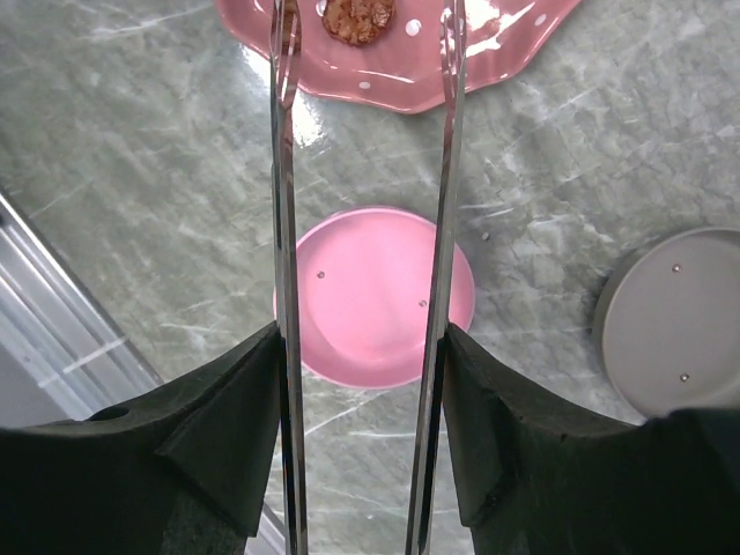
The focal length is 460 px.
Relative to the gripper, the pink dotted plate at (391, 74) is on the right.
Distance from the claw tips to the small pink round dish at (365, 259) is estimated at 12.0 centimetres.
